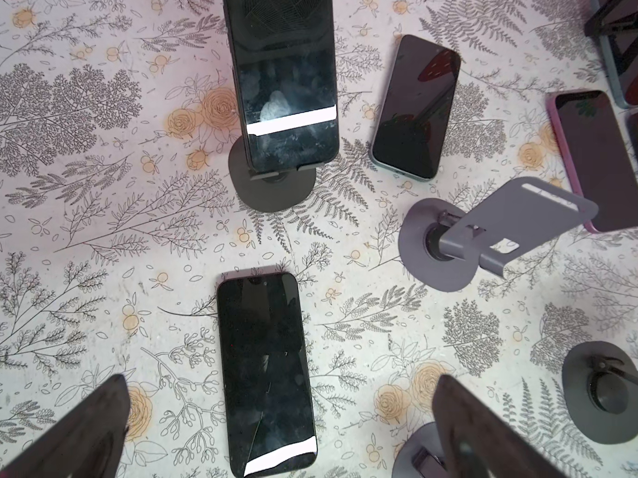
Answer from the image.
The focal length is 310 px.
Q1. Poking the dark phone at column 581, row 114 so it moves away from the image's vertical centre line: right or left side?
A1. left

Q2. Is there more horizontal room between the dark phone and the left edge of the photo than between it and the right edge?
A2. yes

